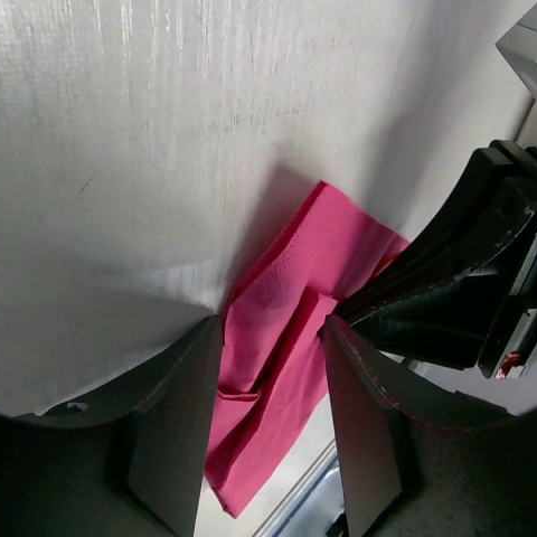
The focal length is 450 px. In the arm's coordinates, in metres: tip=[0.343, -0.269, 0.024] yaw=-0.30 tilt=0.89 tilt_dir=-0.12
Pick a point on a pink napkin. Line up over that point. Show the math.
Pink napkin: at (332, 245)
Where the gripper would land: (228, 312)
Offset right in the picture ≈ 0.062 m
Offset up in the picture ≈ -0.007 m, ignoring height (the point only appears above the landing spot because of the viewpoint)
Picture right, in the arm's axes = (cos(yaw), sin(yaw)) = (cos(-0.30), sin(-0.30)) = (0.955, -0.296)
Picture up, in the arm's axes = (-sin(yaw), cos(yaw)) = (0.296, 0.955)
Move = offset right * picture right + offset up * picture up = 0.062 * (0.955, -0.296) + (-0.007) * (0.296, 0.955) = (0.057, -0.025) m
Goal = tip + move = (0.343, -0.269) + (0.057, -0.025) = (0.400, -0.294) m
Distance to move = sqrt(0.057^2 + (-0.025)^2) = 0.062 m
Lined up already (within 0.02 m)? 0.062 >= 0.02, so no
